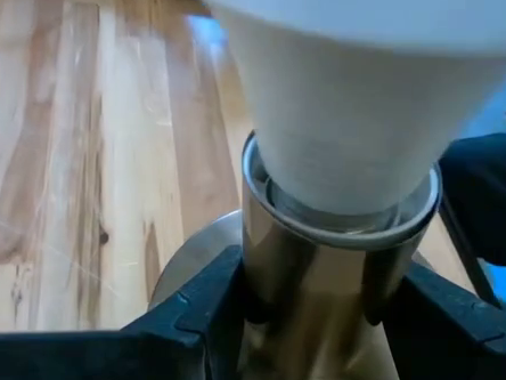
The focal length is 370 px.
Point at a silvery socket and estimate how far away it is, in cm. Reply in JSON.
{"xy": [325, 266], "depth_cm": 7.0}
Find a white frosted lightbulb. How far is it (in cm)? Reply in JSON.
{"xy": [357, 106], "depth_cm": 4.8}
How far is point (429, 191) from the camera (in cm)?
6.9
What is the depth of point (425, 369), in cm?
7.5
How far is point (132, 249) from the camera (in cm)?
23.7
